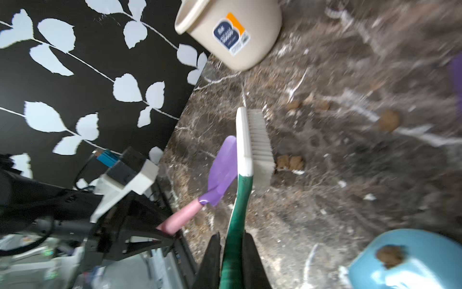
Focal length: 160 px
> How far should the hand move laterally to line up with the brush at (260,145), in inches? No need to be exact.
right: 1
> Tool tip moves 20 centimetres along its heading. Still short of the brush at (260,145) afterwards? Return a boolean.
false
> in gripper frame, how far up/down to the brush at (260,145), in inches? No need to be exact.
up: 1
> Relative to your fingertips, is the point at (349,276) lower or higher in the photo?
lower
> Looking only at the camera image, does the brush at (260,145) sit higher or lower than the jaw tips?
higher
